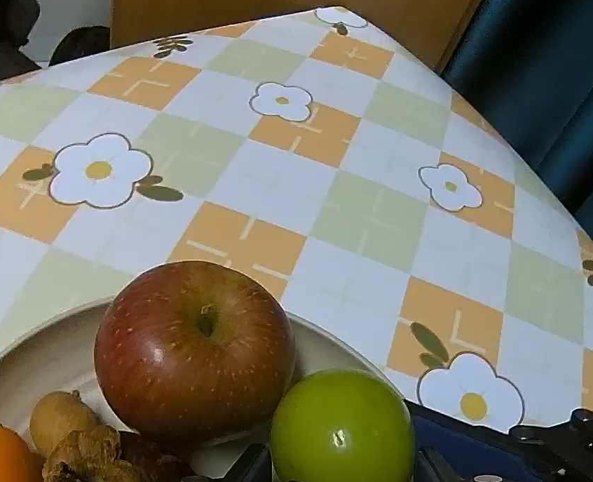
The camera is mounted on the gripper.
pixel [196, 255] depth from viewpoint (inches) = 9.3
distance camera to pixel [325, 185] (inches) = 11.0
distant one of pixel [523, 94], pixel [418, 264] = pixel [523, 94]
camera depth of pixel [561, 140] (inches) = 16.8
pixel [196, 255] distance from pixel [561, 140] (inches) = 13.9
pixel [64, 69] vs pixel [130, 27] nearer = pixel [64, 69]
